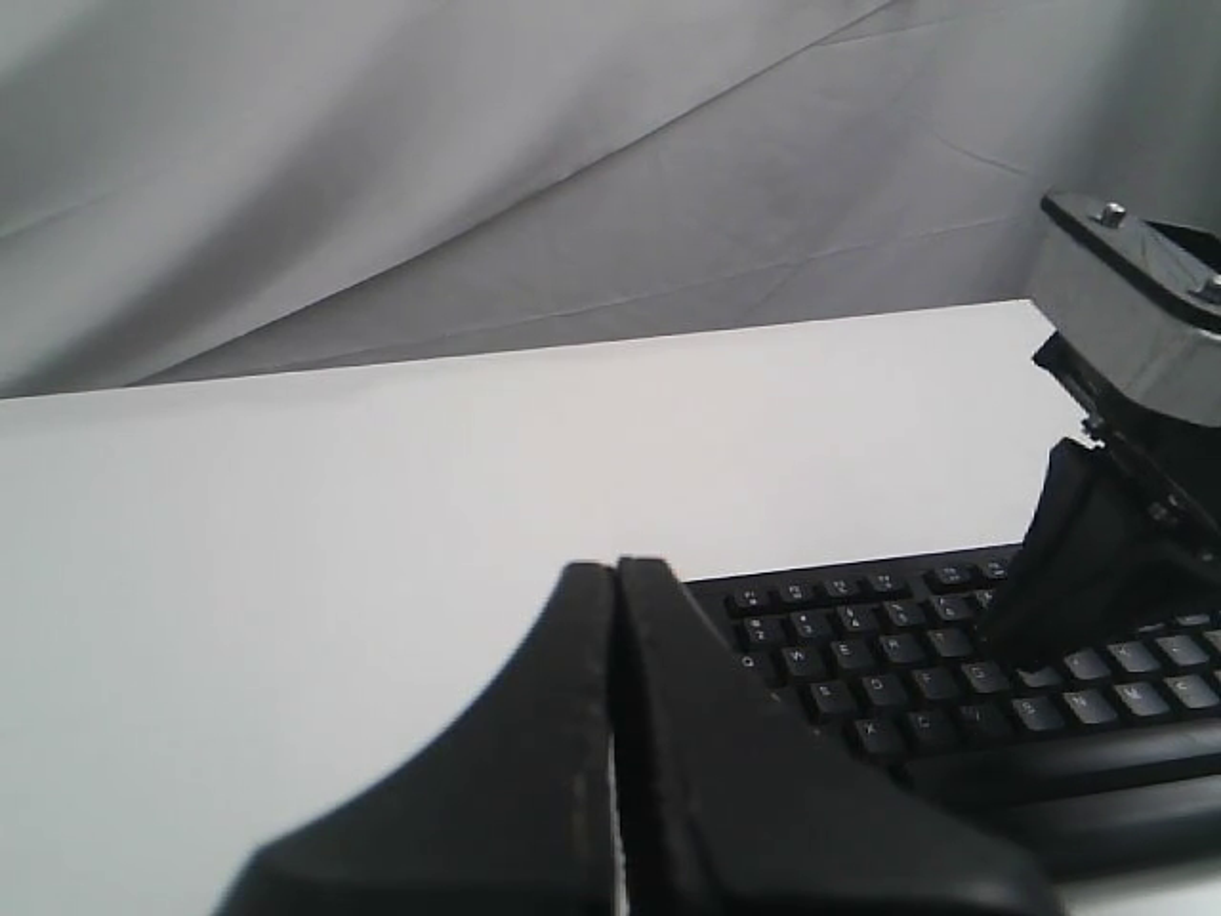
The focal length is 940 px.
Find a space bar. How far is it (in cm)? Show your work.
Position in the image: (1109, 762)
Endpoints: (1061, 740), (1069, 795)
Apparent size = √((1069 − 1061)² + (795 − 740)²) = 56 px
Actual size ≈ 1.8 cm
Distance = focal length × actual size ÷ apparent size = 940 × 1.8 ÷ 56 = 30.2 cm
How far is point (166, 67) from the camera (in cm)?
75.9
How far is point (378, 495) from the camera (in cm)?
50.2
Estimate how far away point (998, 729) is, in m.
0.330
